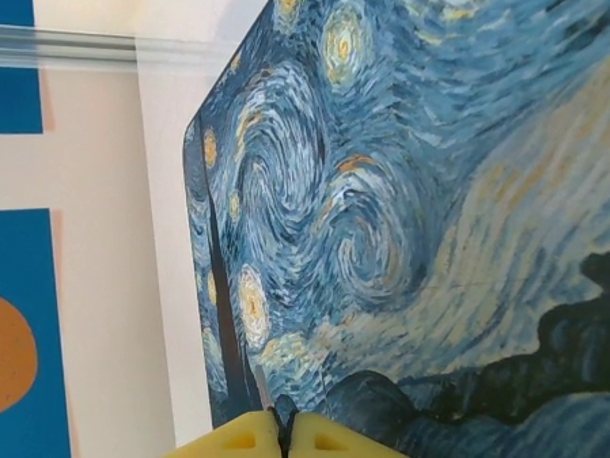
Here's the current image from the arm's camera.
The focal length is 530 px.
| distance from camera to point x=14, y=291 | 68.7 cm |
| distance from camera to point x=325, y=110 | 11.2 cm |
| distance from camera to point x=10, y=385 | 66.5 cm |
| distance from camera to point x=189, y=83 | 48.3 cm |
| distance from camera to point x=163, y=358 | 75.2 cm |
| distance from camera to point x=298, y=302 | 12.5 cm |
